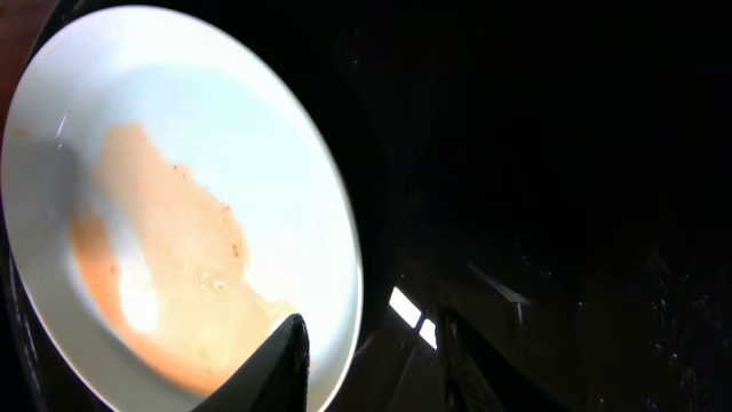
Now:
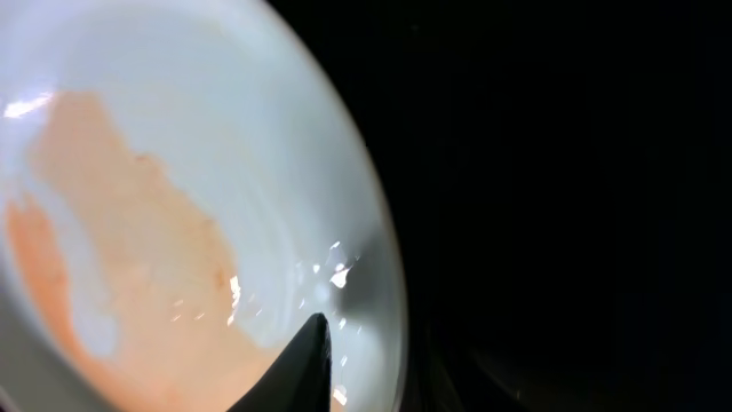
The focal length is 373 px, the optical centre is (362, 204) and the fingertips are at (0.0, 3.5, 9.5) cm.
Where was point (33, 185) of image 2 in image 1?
[91, 197]
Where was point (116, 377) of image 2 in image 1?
[157, 343]
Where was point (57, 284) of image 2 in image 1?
[110, 275]
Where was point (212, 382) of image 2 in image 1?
[232, 338]
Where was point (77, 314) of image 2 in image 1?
[126, 297]
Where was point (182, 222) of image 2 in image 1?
[205, 214]
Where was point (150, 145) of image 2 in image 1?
[181, 156]
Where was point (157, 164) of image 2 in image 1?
[186, 170]
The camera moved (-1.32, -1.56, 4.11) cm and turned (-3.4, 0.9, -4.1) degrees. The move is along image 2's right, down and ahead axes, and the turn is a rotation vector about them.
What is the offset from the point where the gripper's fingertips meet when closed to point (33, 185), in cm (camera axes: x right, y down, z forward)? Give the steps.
Same point in image 1: (91, 197)
Lens distortion: small
With the camera's turn undone = (91, 197) rotated by (3.4, -0.9, 4.1) degrees = (83, 155)
Shift in x = 83 - 33 = 50 px
Pixels from centre = 83 - 362 = -279 px
Depth = (focal length * move right - pixels from centre * move ahead) / shift = (373 * (-1.32) - (-279) * 4.11) / 50 = (-492.36 - (-1146.69)) / 50 = 654.33 / 50 = 13.1 cm
Right of the camera ≈ -11.7 cm
Down from the camera ≈ -0.7 cm
Offset = (right, down, depth) - fingertips = (-11.7, -0.7, 13.1) - (0.0, 3.5, 9.5) = (-11.7, -4.2, 3.6) cm
Between the fingers? no
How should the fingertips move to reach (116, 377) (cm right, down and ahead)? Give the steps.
Same point in image 1: (157, 343)
Lens distortion: small
With the camera's turn undone = (157, 343) rotated by (3.4, -0.9, 4.1) degrees = (145, 305)
Shift in y = 305 - 377 = -72 px
Pixels from centre = 305 - 204 = 101 px
Depth = (focal length * move down - pixels from centre * move ahead) / shift = (373 * (-1.56) - 101 * 4.11) / (-72) = (-581.88 - 415.11) / (-72) = -996.99 / (-72) = 13.8 cm
Right of the camera ≈ -9.3 cm
Down from the camera ≈ 6.5 cm
Offset = (right, down, depth) - fingertips = (-9.3, 6.5, 13.8) - (0.0, 3.5, 9.5) = (-9.3, 3.0, 4.3) cm
Between the fingers? no
